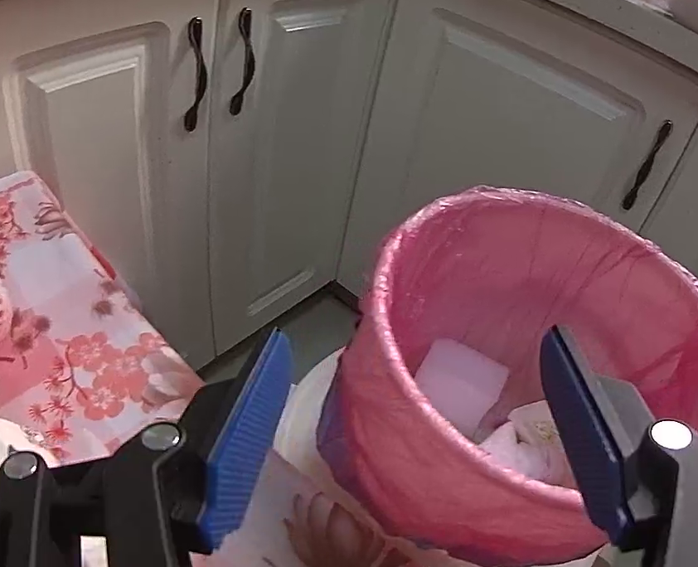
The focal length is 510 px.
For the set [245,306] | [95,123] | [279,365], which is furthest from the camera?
[245,306]

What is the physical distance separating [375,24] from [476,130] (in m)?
0.209

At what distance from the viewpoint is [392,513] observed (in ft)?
0.839

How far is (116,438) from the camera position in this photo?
0.808 feet

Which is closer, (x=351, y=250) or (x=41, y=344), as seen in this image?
(x=41, y=344)

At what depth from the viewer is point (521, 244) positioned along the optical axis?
361 mm

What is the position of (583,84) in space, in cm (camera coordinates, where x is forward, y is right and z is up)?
(53.5, 28.0, 23.5)

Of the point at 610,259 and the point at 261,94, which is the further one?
the point at 261,94

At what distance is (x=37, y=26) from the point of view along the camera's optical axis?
0.321 meters

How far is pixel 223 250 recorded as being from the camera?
718mm

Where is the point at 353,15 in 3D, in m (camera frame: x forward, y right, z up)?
(0.605, -0.001, 0.348)

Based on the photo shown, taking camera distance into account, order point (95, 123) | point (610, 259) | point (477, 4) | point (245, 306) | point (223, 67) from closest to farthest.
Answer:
1. point (610, 259)
2. point (95, 123)
3. point (223, 67)
4. point (477, 4)
5. point (245, 306)

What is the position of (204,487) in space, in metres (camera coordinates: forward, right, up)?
(0.079, -0.025, -0.035)

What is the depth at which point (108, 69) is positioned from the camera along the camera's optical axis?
1.327 feet

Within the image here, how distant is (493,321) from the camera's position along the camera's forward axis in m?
0.410

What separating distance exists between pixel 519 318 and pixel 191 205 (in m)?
0.411

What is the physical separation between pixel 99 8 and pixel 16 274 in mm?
233

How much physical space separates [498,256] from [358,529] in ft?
0.730

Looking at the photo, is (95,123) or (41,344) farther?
(95,123)

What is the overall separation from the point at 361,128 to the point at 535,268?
1.631 feet

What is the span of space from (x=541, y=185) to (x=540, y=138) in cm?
6.5

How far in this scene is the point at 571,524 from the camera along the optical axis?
0.199 m

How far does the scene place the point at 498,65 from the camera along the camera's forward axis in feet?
1.944
